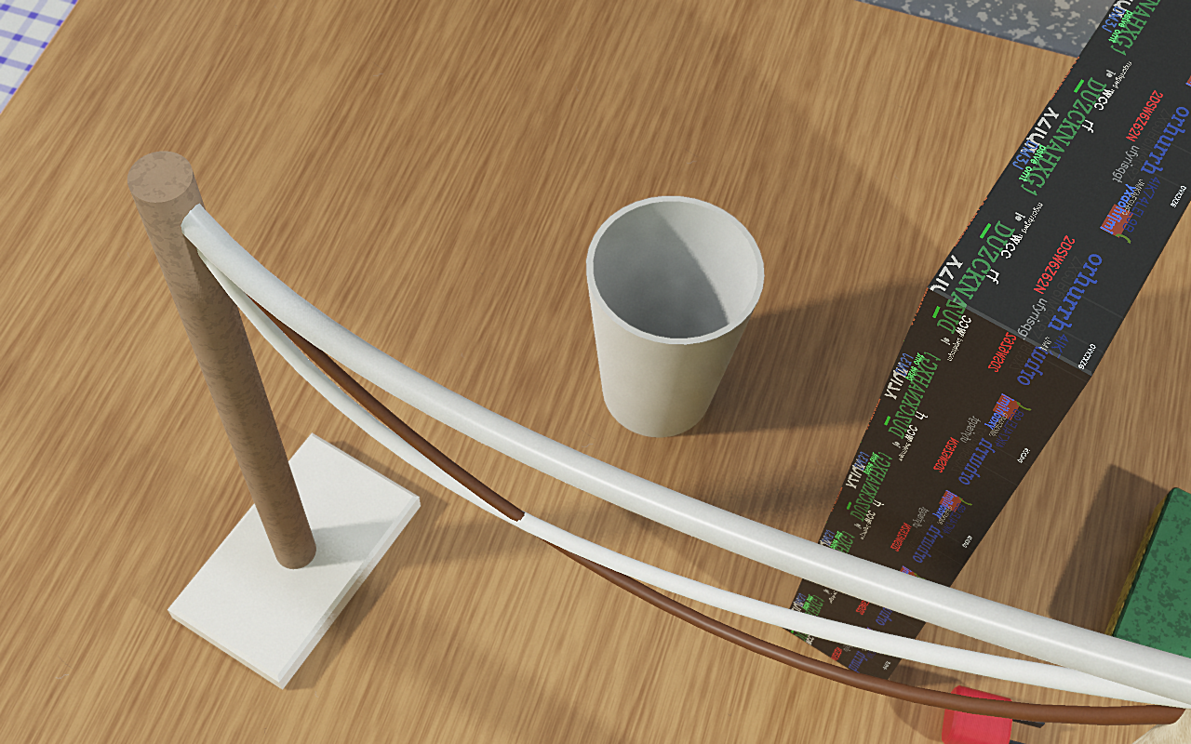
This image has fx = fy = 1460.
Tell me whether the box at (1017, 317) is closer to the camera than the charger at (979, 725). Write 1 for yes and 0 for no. 1
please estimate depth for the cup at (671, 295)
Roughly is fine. Approx. 74 cm.
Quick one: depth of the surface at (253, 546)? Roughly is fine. Approx. 70 cm.
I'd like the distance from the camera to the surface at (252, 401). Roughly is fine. Approx. 56 cm.
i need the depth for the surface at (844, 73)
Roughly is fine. Approx. 88 cm.
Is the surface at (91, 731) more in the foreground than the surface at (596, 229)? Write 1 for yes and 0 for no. 1
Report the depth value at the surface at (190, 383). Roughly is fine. Approx. 76 cm.
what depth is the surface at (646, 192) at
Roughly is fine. Approx. 83 cm.
